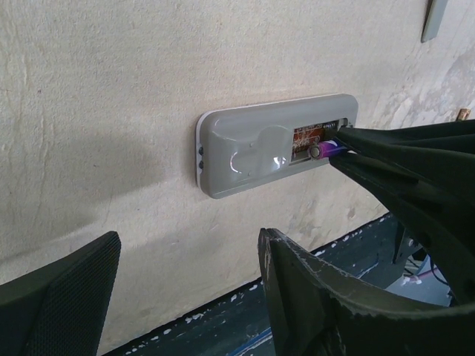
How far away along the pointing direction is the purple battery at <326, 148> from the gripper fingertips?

Approximately 2.5 inches.

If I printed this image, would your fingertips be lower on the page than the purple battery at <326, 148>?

Yes.

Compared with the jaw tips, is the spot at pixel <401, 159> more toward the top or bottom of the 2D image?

The spot at pixel <401, 159> is closer to the top edge than the jaw tips.

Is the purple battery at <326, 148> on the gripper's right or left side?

Right, I think.

